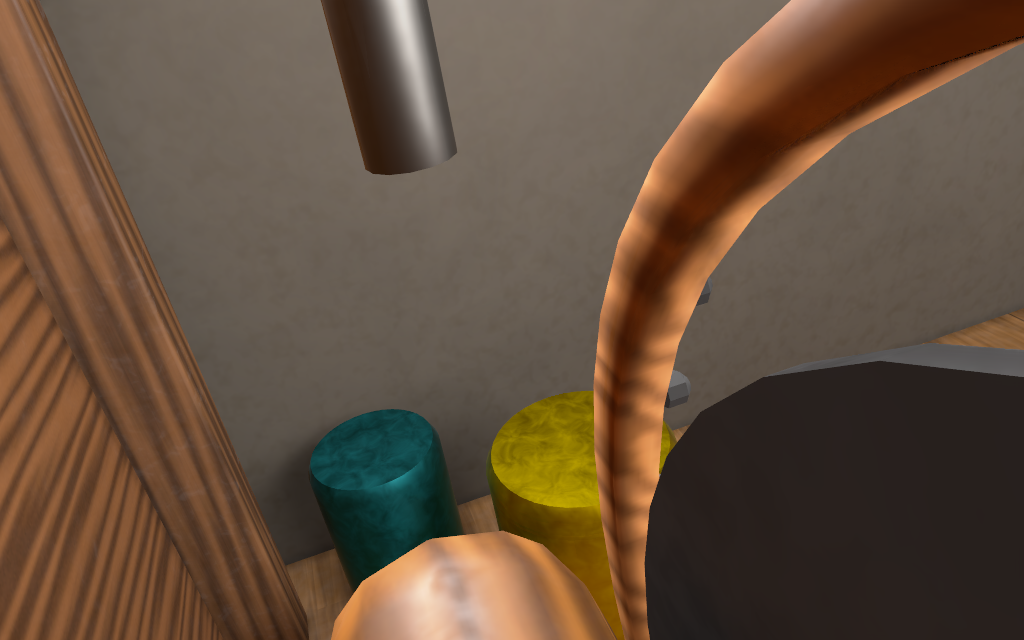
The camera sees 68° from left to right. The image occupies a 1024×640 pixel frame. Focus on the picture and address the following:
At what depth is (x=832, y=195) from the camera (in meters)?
2.44

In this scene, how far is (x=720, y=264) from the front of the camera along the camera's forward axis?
241.7 cm

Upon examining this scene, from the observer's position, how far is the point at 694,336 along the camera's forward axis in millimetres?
2512

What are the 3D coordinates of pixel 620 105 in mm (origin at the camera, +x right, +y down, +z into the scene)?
(297, -586, 2079)

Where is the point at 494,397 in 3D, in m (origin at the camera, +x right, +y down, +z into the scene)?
(-0.055, 0.241, 2.369)

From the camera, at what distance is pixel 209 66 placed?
1.73 meters

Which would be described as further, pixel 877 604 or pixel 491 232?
pixel 491 232

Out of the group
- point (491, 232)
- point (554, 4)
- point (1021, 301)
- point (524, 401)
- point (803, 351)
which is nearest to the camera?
point (554, 4)

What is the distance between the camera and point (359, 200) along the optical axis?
1.97 m

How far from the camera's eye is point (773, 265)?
2486 millimetres

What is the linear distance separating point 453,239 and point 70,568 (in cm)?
119.9

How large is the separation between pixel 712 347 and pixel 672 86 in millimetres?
897

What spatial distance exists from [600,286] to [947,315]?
57.65 inches

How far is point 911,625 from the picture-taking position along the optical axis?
193 millimetres

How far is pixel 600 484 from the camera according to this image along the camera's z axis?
49.8 cm

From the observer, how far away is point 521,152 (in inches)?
80.66

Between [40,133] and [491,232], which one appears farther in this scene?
[491,232]

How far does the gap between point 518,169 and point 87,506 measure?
4.217ft

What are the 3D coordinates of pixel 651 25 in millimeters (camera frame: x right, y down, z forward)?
(368, -778, 2008)

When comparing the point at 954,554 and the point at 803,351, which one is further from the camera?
the point at 803,351

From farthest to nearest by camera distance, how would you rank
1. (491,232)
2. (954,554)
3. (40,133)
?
(491,232)
(40,133)
(954,554)

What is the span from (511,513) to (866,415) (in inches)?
58.95

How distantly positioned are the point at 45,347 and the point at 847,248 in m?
2.31
